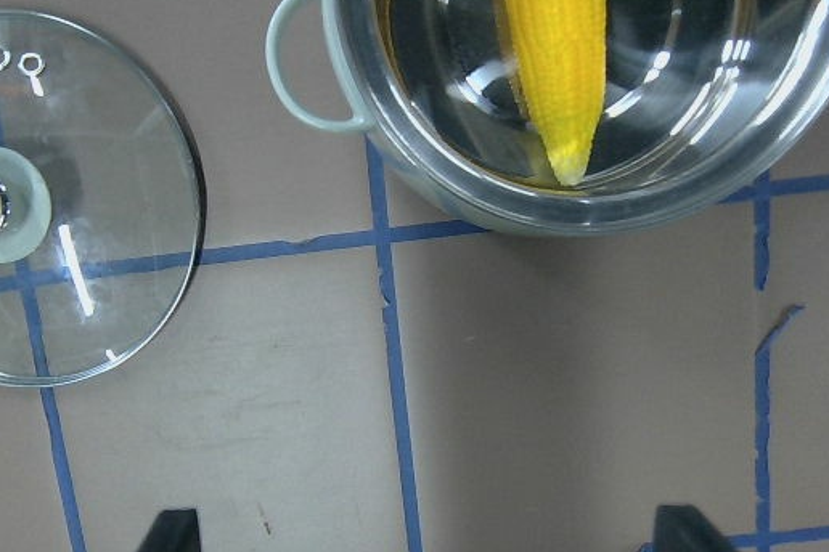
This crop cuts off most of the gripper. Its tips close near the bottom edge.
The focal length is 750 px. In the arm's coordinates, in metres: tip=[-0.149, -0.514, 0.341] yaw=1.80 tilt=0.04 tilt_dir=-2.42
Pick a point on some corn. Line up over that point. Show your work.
Corn: at (558, 58)
Where the gripper would land: (411, 317)
Error right in the image ≈ 0.074 m
Error up in the image ≈ 0.141 m
Image right, in the arm's axes = (cos(yaw), sin(yaw)) = (cos(1.80), sin(1.80)) = (-0.227, 0.974)
Image up, in the arm's axes = (-sin(yaw), cos(yaw)) = (-0.974, -0.227)
Move = error right · image right + error up · image up = 0.074 · (-0.227, 0.974) + 0.141 · (-0.974, -0.227) = (-0.154, 0.040) m
Goal = tip + move = (-0.149, -0.514) + (-0.154, 0.040) = (-0.303, -0.474) m
Length of the move = √((-0.154)² + 0.040²) = 0.159 m
Lined up to begin with (within 0.02 m)? 0.159 ≥ 0.02, so no
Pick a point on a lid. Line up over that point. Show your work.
Lid: at (87, 284)
Where the gripper would land: (411, 317)
Error right in the image ≈ -0.211 m
Error up in the image ≈ 0.025 m
Image right, in the arm's axes = (cos(yaw), sin(yaw)) = (cos(1.80), sin(1.80)) = (-0.227, 0.974)
Image up, in the arm's axes = (-sin(yaw), cos(yaw)) = (-0.974, -0.227)
Move = error right · image right + error up · image up = -0.211 · (-0.227, 0.974) + 0.025 · (-0.974, -0.227) = (0.024, -0.211) m
Goal = tip + move = (-0.149, -0.514) + (0.024, -0.211) = (-0.125, -0.725) m
Length of the move = √(0.024² + (-0.211)²) = 0.212 m
Lined up to begin with (within 0.02 m)? 0.212 ≥ 0.02, so no
